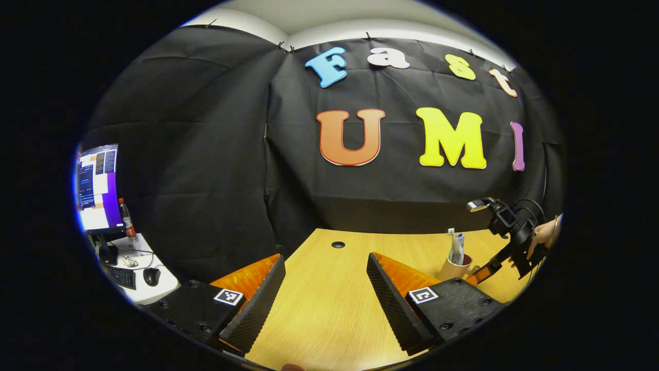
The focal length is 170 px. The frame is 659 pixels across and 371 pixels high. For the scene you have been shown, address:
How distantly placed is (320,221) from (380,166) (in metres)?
0.398

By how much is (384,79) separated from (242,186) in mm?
913

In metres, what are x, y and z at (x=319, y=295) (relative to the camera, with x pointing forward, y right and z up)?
(0.320, -0.021, -0.291)

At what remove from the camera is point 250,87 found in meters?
0.633

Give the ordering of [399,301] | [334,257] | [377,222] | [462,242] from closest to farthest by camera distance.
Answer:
[399,301] < [462,242] < [334,257] < [377,222]

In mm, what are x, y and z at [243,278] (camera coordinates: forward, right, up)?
(92, -62, -74)

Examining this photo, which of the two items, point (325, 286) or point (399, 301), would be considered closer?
point (399, 301)

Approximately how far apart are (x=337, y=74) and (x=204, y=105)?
0.683 m

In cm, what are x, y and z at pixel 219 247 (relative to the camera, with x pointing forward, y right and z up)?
(59.4, -50.3, -30.2)

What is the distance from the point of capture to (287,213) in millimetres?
789

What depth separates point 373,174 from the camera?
0.675 meters

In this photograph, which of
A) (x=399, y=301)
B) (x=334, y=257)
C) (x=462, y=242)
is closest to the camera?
(x=399, y=301)

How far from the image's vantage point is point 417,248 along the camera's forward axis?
0.536 metres

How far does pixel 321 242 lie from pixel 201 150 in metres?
0.672

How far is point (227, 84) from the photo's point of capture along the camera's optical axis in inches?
21.24

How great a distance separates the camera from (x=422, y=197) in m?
0.628

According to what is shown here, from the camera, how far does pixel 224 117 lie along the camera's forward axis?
57.8cm

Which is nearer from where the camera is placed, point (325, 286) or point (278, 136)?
point (325, 286)

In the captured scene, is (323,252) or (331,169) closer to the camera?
(323,252)

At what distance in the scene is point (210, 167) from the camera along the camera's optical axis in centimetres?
56.8

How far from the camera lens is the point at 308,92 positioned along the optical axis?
72.0 centimetres

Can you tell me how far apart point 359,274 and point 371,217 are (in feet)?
1.109

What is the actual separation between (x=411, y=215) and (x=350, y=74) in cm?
84.9
